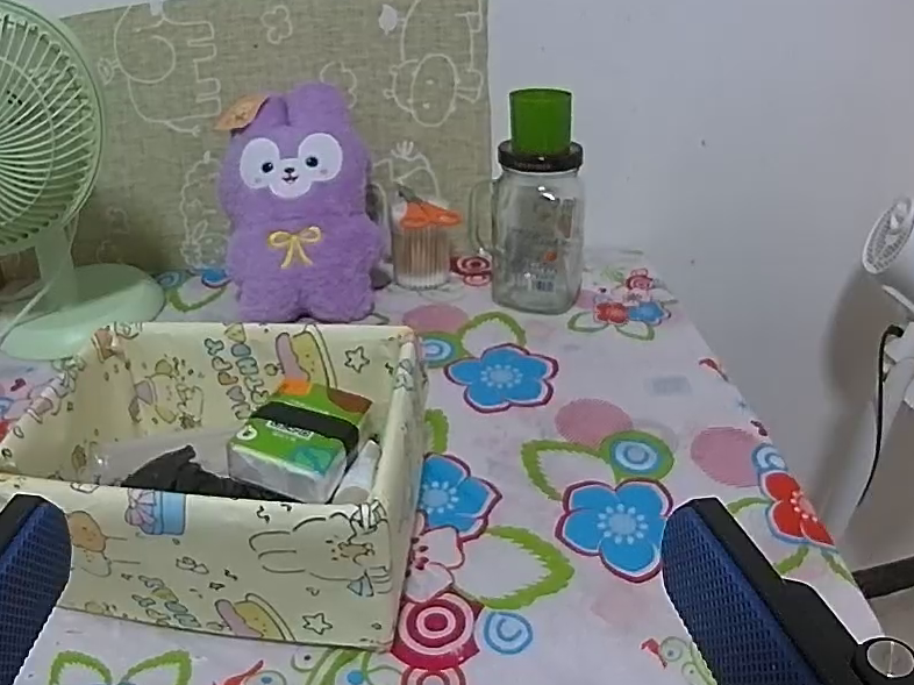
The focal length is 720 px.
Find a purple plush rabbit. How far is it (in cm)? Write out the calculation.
Position in the image: (295, 171)
Edges: (227, 213), (365, 197)
Span in the image = √((365 - 227)² + (213 - 197)²) = 139 px
Physical span ≈ 12.2 cm
Depth = focal length × physical span / span in the image = 720 × 12.2 / 139 = 63.2 cm
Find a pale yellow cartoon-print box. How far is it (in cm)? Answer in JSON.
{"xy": [314, 576], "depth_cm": 28.8}
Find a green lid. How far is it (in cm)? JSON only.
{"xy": [541, 113], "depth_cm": 54.5}
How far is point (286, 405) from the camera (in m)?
0.369
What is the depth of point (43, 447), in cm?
34.5
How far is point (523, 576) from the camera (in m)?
0.349
